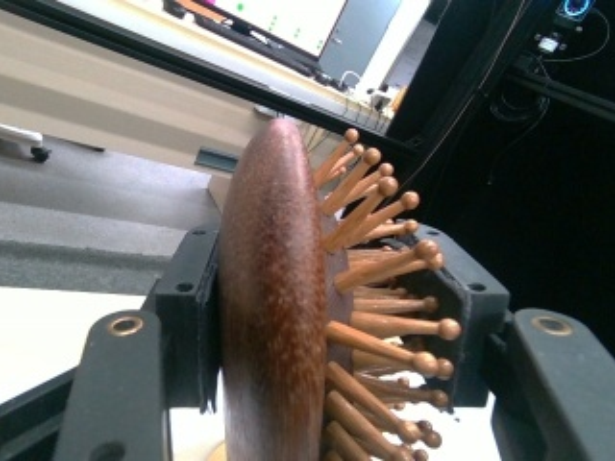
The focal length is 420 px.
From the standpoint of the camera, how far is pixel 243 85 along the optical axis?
3.139 feet

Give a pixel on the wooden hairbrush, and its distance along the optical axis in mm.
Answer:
(275, 289), 71 mm

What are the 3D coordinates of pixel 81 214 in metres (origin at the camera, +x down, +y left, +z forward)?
(-0.058, 0.804, 1.415)

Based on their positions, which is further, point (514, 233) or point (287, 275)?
point (514, 233)

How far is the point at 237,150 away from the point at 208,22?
426mm

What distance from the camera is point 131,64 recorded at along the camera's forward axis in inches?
43.51

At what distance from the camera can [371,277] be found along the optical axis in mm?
94

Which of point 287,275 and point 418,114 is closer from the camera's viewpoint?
point 287,275

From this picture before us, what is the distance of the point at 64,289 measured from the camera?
110.8 centimetres

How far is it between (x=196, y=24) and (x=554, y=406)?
1431 mm

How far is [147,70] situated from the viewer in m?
1.132

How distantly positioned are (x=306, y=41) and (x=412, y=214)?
0.790 meters

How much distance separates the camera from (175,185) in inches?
76.25

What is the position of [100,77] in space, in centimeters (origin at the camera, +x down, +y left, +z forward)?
(-42.0, 56.8, 109.5)

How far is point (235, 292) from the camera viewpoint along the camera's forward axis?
7.7 cm

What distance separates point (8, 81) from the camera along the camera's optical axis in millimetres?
1004

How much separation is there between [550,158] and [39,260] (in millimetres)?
1495

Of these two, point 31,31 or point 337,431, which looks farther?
point 31,31
